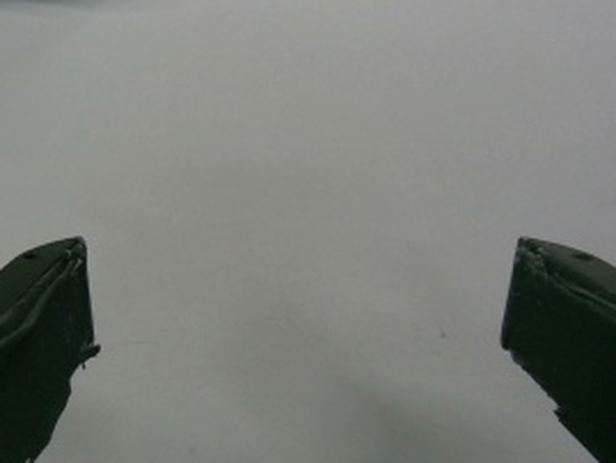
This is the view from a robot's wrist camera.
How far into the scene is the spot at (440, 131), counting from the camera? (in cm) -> 19.4cm
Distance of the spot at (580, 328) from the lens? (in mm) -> 78mm
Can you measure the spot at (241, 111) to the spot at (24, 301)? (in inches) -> 5.5in
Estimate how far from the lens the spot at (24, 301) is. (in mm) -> 68mm
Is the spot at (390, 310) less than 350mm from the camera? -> yep
